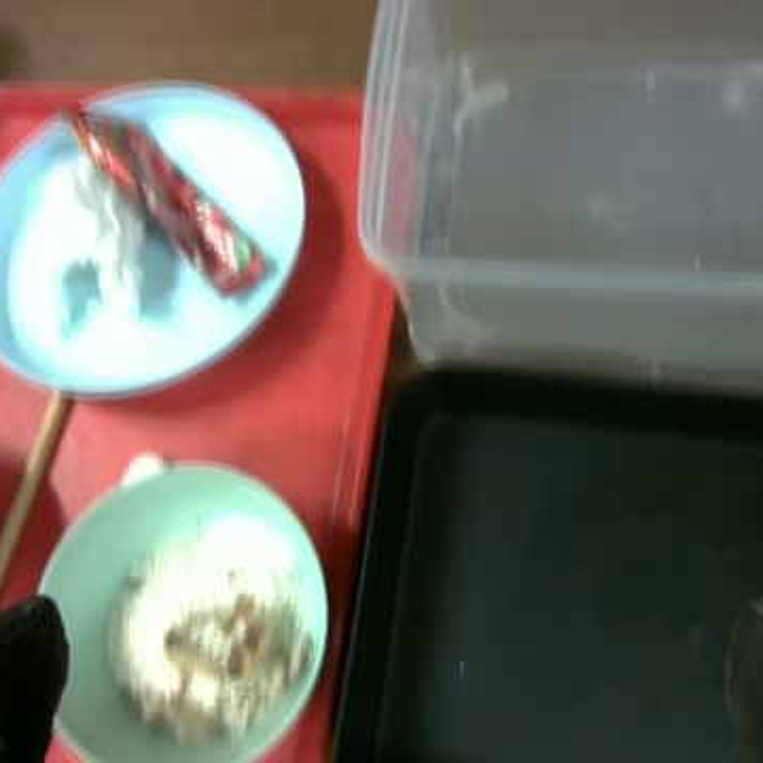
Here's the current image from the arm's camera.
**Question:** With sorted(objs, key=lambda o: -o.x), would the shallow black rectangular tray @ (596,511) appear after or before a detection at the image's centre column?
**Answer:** Before

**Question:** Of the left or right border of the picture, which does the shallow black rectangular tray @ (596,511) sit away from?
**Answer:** Left

